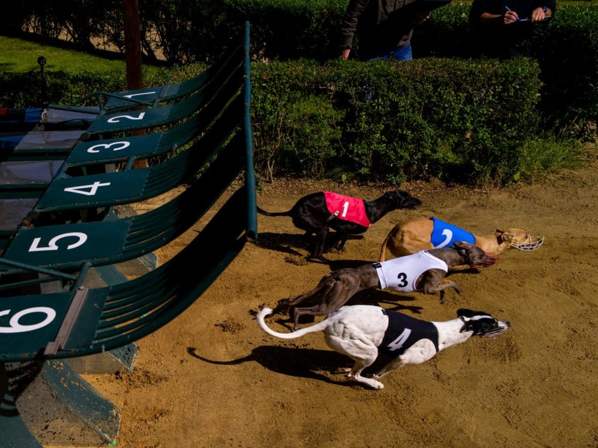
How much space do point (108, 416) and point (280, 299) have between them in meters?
2.42

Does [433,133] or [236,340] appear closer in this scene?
[236,340]

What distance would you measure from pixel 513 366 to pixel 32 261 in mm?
4564

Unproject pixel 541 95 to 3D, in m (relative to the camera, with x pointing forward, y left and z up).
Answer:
(11.19, -4.46, 2.37)

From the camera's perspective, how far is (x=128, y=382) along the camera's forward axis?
570cm

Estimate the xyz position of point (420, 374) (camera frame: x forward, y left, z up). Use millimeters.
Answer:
(5899, -1184, -1471)

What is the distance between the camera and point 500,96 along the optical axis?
9636mm

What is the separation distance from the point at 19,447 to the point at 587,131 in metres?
10.8

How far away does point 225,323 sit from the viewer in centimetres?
653

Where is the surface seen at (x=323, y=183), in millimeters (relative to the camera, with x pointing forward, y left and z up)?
(9920, -403, 662)

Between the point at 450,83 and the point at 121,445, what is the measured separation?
23.5 feet

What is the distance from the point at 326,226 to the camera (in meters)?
7.67

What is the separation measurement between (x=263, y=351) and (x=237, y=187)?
4272 mm

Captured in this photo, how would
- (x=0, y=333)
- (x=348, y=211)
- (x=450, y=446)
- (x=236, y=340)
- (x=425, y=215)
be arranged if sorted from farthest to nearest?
(x=425, y=215)
(x=348, y=211)
(x=236, y=340)
(x=450, y=446)
(x=0, y=333)

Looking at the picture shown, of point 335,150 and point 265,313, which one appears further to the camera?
point 335,150

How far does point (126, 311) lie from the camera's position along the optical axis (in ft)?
11.2

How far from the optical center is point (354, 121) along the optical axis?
378 inches

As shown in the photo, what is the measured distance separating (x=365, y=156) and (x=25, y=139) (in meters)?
5.13

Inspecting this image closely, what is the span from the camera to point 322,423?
17.3 ft

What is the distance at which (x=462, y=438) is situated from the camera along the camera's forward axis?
16.9ft

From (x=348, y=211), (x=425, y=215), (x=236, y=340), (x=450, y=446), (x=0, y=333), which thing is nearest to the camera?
(x=0, y=333)

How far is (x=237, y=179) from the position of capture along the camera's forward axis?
9917mm

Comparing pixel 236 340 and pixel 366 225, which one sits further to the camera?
pixel 366 225
